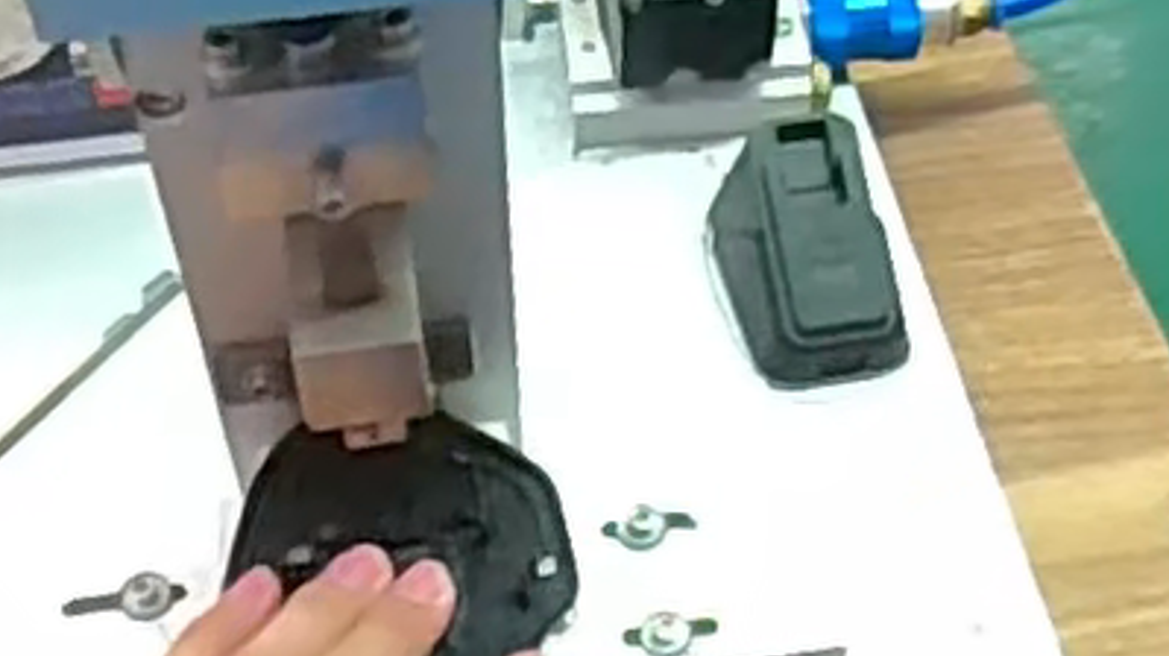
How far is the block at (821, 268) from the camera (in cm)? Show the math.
Edges: (773, 125), (837, 384)
Actual span ≈ 7.0 cm
Span in the image = sqrt((837 - 773)^2 + (384 - 125)^2) = 267 px
Focal length ≈ 1900 px
Depth = focal length * actual span / span in the image = 1900 * 7.0 / 267 = 49.8 cm
